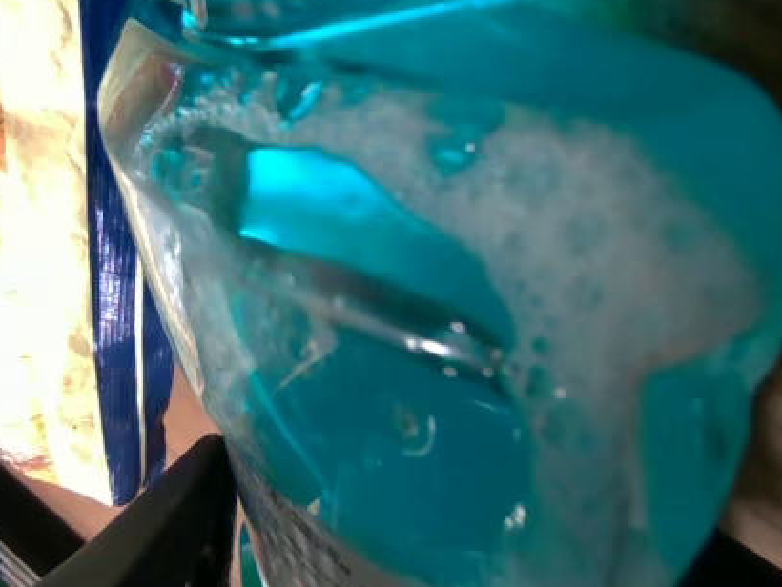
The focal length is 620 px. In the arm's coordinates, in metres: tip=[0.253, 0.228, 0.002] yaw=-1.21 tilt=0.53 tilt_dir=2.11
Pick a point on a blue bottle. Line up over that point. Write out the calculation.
Blue bottle: at (483, 214)
Spot straight below the gripper: (414, 425)
Offset right in the picture ~ 0.015 m
Offset up in the picture ~ 0.051 m
Picture right, in the arm's axes = (cos(yaw), sin(yaw)) = (cos(-1.21), sin(-1.21)) = (0.353, -0.936)
Picture up, in the arm's axes = (-sin(yaw), cos(yaw)) = (0.936, 0.353)
Move = offset right * picture right + offset up * picture up = 0.015 * (0.353, -0.936) + 0.051 * (0.936, 0.353) = (0.053, 0.004) m
New position = tip + move = (0.253, 0.228) + (0.053, 0.004) = (0.306, 0.232) m
Distance to move = sqrt(0.053**2 + 0.004**2) = 0.053 m
Lined up before moving (within 0.02 m)? 0.053 >= 0.02, so no
